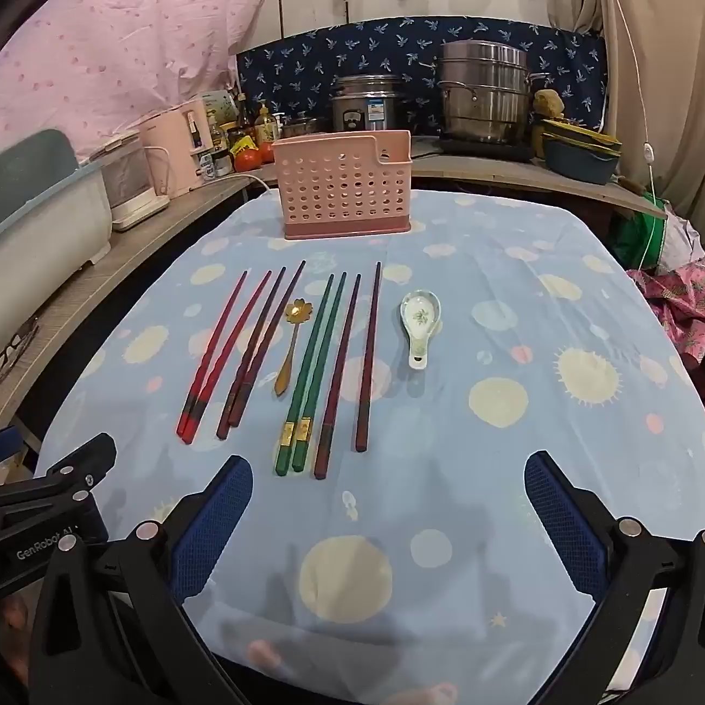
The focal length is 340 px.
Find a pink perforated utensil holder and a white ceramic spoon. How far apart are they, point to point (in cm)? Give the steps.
Pink perforated utensil holder: pixel (346, 185), depth ≈ 40.6 cm
White ceramic spoon: pixel (421, 326), depth ≈ 30.5 cm
Gap in the image plane ≈ 22.5 cm
Depth gap = 40.6 − 30.5 = 10.1 cm
Distance = √(gap in the image plane² + depth gap²) = √(22.5² + 10.1²) = 24.7 cm
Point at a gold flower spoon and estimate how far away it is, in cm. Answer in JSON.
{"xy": [291, 347], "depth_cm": 29.2}
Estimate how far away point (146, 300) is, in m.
0.369
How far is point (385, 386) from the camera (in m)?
0.258
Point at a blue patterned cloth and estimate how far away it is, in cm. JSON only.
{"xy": [551, 326], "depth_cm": 30.3}
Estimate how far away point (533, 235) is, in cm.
45.7
